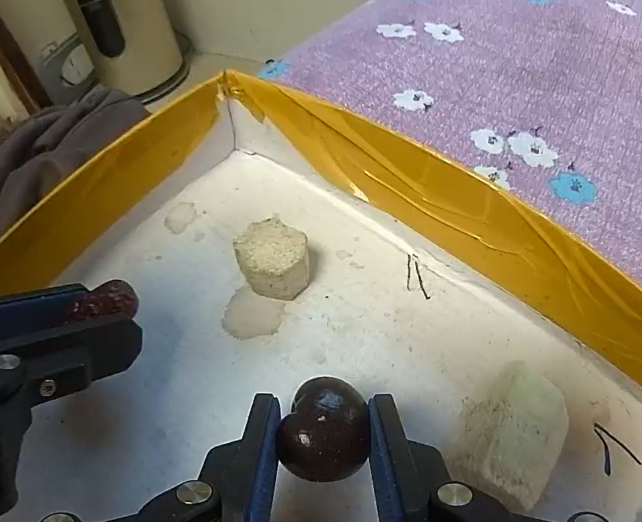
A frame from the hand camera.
[request] Quick one: depth of the surface at [598, 20] (mm)? No need to be exact.
[reply] Maybe 265mm.
[request] What is the direct line distance between the surface at [354, 176] and the surface at [240, 190] (mm)? No need to be exact.
[reply] That's roughly 52mm.
[request] does the surface at [508, 263] sit closer to the lens than the surface at [354, 176] does
[reply] yep
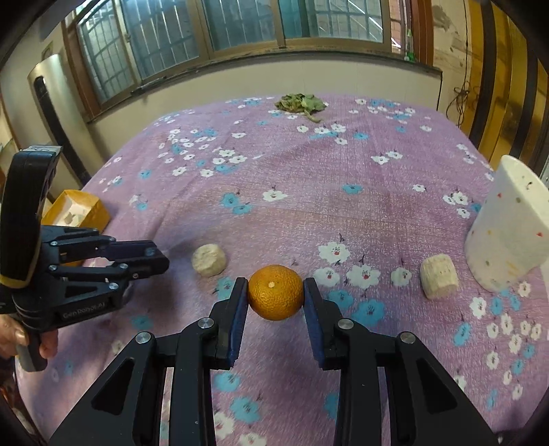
[request] Quick one: depth of the surface at [287, 155] (mm)? No need to be exact.
[reply] Maybe 280mm.
[request] What is the direct line distance between the surface at [293, 371] and the surface at [314, 203] (mm)? No need to be exact.
[reply] That's roughly 160mm.
[request] does the surface at [256, 74] sit closer to the lens than the surface at [418, 128] does
[reply] nope
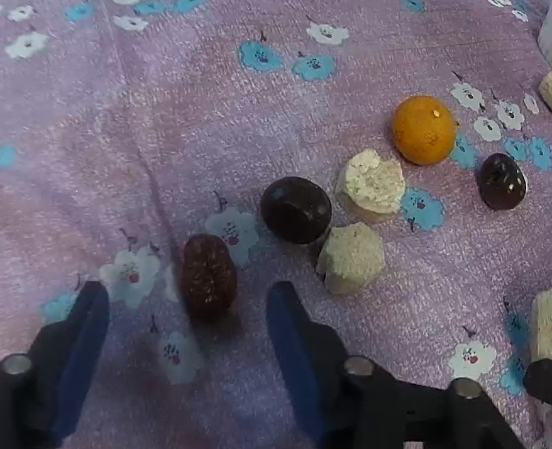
[request] Quick one: depth of the surface at [219, 351] (mm)? No need to be exact.
[reply] Maybe 128mm.
[request] What is the direct line distance between the surface at [219, 351] and the surface at [353, 183] (mm)? No need to be exact.
[reply] That's roughly 80mm.
[request] does the surface at [397, 60] sit closer to the lens than the surface at [140, 133] does
[reply] nope
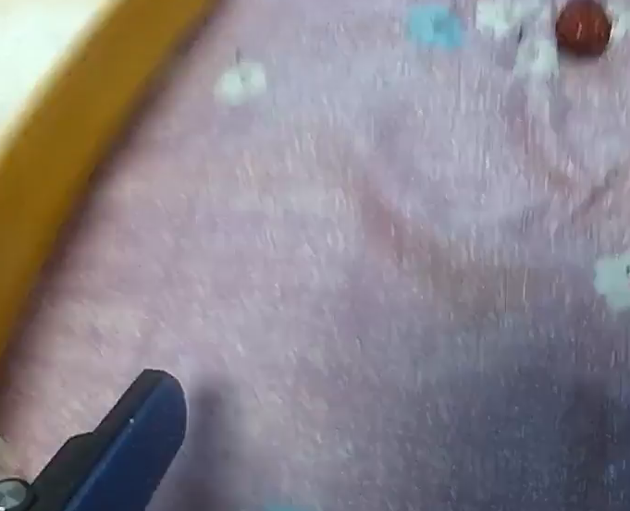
[request] Quick one: depth of the surface at [545, 12] (mm)? No need to be exact.
[reply] Maybe 179mm.
[request] What is the direct line distance between the surface at [565, 182] and the surface at [231, 278] (mm)? No need to be exact.
[reply] That's roughly 92mm.
[request] does the surface at [565, 182] sit closer to the lens than the surface at [132, 64] does
[reply] yep
